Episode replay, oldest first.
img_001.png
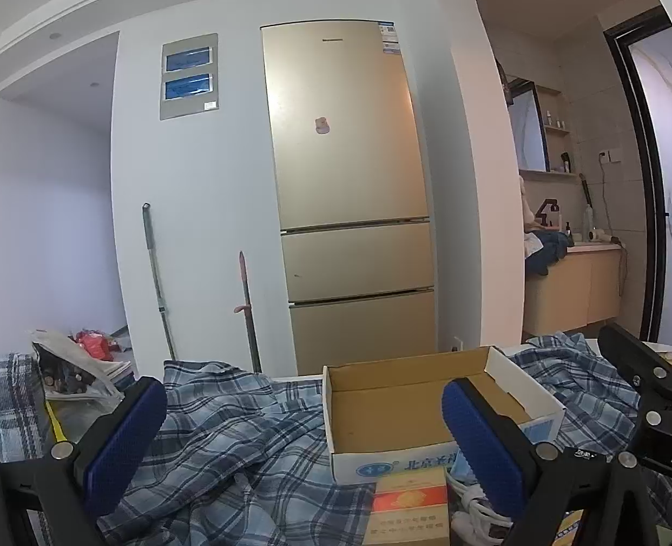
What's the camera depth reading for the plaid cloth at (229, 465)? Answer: 247 millimetres
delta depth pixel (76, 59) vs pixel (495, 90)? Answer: 241 millimetres
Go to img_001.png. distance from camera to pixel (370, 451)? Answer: 295 millimetres
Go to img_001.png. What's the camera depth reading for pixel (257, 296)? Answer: 1606 millimetres
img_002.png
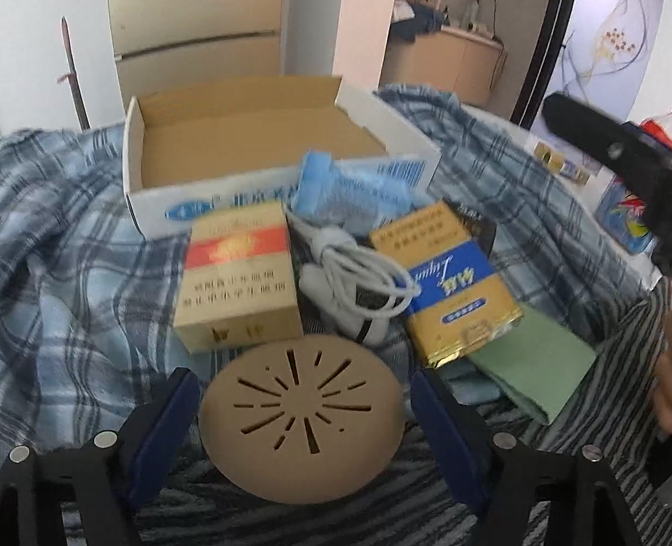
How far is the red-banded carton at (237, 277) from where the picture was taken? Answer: 150 millimetres
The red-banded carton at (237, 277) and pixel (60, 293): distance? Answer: 121 millimetres
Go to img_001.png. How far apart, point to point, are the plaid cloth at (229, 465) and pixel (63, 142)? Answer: 3502 millimetres
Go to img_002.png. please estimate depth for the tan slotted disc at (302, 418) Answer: 111 millimetres
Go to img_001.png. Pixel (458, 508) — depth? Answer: 197 millimetres
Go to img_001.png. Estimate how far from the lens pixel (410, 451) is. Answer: 244 millimetres
